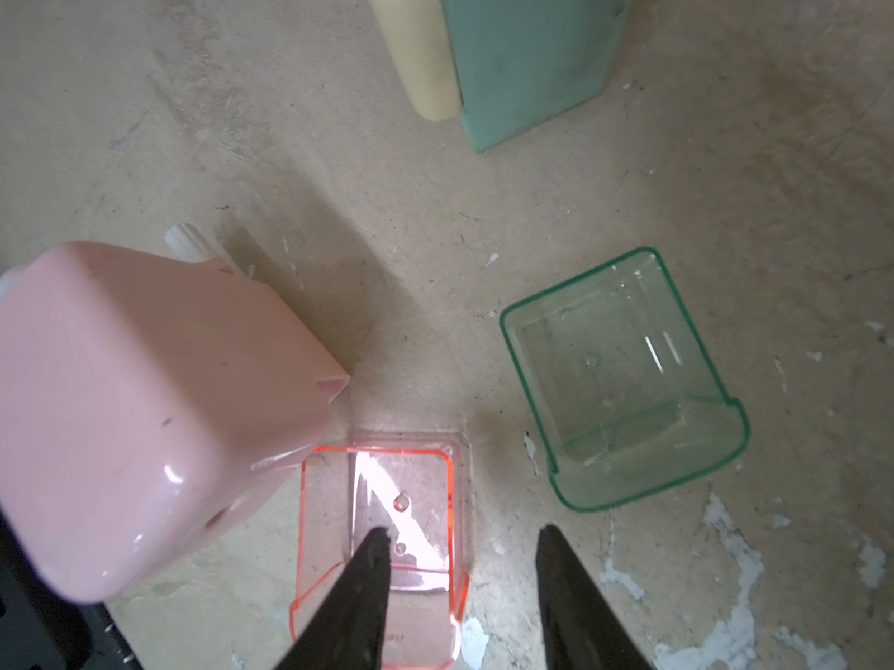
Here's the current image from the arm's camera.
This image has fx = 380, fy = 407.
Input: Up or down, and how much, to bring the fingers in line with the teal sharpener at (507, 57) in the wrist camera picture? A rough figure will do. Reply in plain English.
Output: 10 centimeters up.
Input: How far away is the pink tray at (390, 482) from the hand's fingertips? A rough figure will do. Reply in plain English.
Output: Approximately 6 centimeters.
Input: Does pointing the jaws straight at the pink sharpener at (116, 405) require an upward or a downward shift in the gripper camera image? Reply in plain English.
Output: The gripper should go up.
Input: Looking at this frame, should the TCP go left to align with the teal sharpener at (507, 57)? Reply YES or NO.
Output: NO
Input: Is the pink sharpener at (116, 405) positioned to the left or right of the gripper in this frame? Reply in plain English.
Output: Hmm, left.
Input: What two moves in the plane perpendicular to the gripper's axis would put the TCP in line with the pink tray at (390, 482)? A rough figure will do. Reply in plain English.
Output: You'd move 3 centimeters left and 3 centimeters down.
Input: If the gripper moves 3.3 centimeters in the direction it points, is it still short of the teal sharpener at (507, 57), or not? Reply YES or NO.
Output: YES
